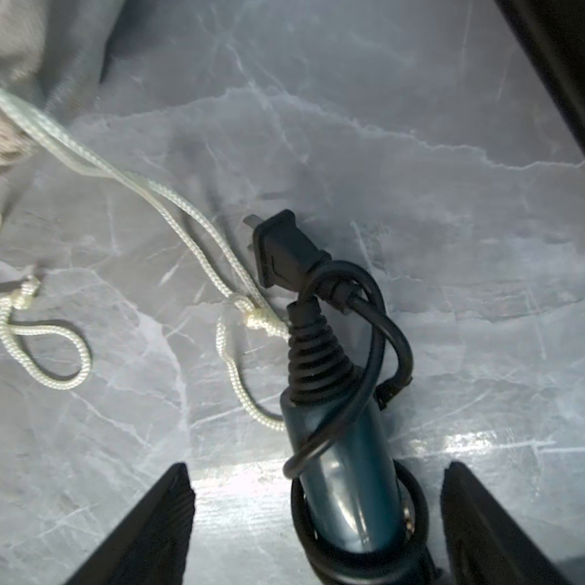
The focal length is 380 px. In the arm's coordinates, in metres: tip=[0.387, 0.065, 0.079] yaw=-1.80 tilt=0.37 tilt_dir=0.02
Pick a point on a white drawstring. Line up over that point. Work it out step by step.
White drawstring: at (33, 120)
Where the gripper would land: (325, 440)
Offset right in the picture ≈ -0.073 m
Offset up in the picture ≈ 0.086 m
Picture right, in the arm's axes = (cos(yaw), sin(yaw)) = (cos(-1.80), sin(-1.80)) = (-0.227, -0.974)
Picture up, in the arm's axes = (-sin(yaw), cos(yaw)) = (0.974, -0.227)
Move = offset right × picture right + offset up × picture up = -0.073 × (-0.227, -0.974) + 0.086 × (0.974, -0.227) = (0.100, 0.052) m
Target = tip + move = (0.387, 0.065) + (0.100, 0.052) = (0.487, 0.117) m
Length of the move = √(0.100² + 0.052²) = 0.113 m
Lined up to begin with (within 0.02 m)? 0.113 ≥ 0.02, so no
